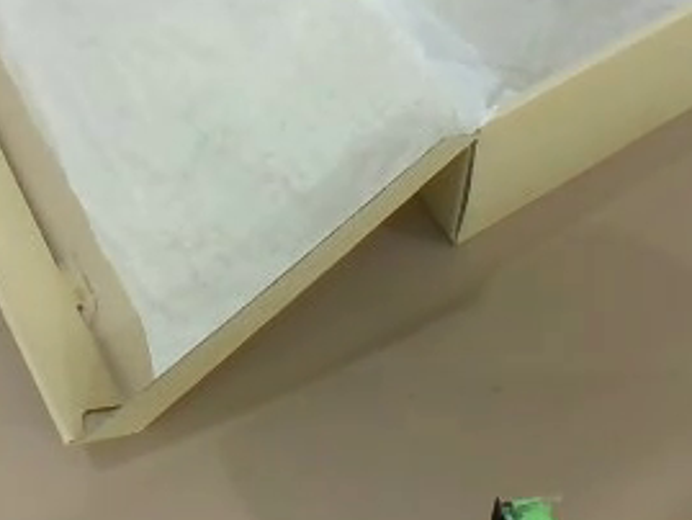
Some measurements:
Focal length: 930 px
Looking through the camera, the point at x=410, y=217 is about 18 inches away.
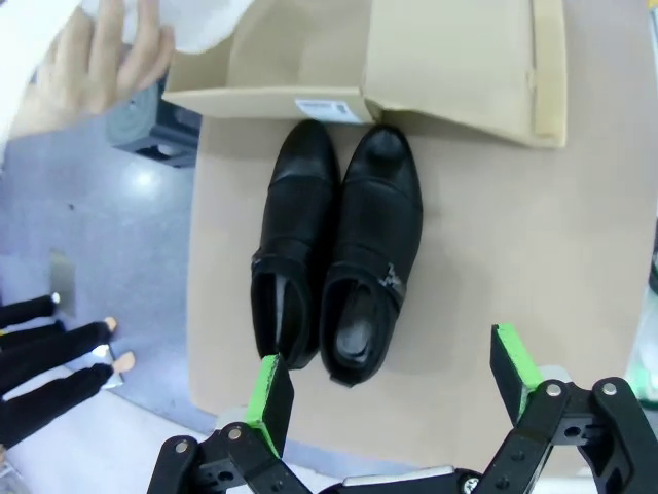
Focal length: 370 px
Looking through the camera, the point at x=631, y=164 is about 13 inches away.
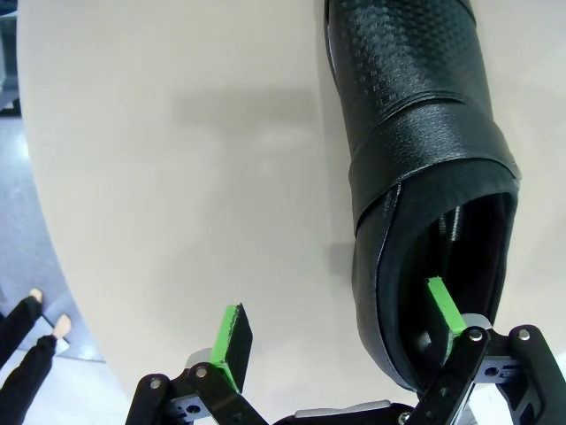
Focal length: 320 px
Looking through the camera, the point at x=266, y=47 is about 6 inches away.
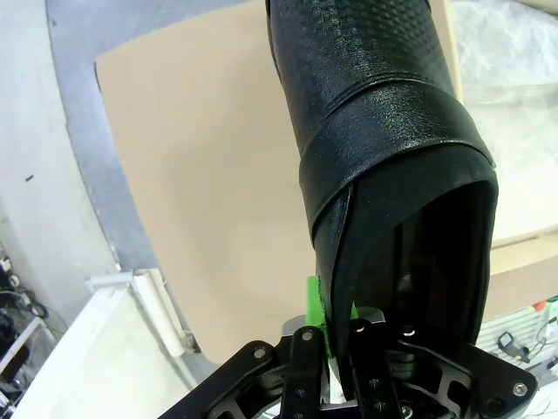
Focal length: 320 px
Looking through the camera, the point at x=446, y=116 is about 3 inches away.
